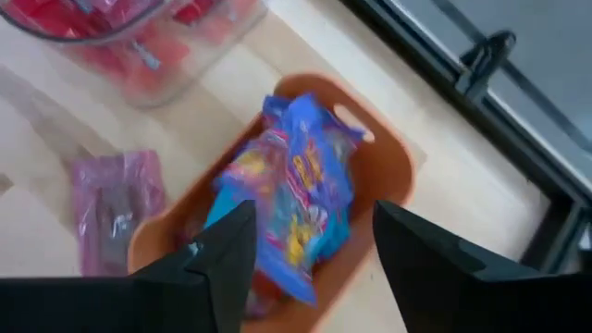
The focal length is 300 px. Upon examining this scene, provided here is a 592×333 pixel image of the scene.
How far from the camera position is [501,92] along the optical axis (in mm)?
250

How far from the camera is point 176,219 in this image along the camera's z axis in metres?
0.180

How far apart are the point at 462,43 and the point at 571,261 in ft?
0.659

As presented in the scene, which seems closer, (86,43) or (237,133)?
(86,43)

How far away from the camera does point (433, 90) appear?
10.45 inches

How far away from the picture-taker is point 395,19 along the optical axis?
0.252 m

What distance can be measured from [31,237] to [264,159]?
0.160 m

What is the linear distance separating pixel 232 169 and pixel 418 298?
0.110m

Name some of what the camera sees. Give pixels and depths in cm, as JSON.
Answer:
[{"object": "blue-and-pink candy", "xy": [296, 193], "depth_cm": 16.6}, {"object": "orange bin", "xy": [388, 139], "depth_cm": 18.8}]

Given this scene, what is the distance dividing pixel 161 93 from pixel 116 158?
0.055 m

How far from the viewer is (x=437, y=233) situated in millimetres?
79

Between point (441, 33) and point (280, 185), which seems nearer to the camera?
point (280, 185)

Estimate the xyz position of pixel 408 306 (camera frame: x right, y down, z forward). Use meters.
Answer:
(0.031, 0.039, 0.083)

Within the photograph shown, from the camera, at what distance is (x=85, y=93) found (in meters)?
0.210

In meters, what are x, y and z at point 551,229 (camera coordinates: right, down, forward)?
(0.215, 0.054, 0.250)

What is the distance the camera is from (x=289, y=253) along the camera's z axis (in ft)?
0.484

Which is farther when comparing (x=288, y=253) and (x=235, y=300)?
(x=288, y=253)

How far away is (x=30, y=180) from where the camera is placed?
19.4 centimetres
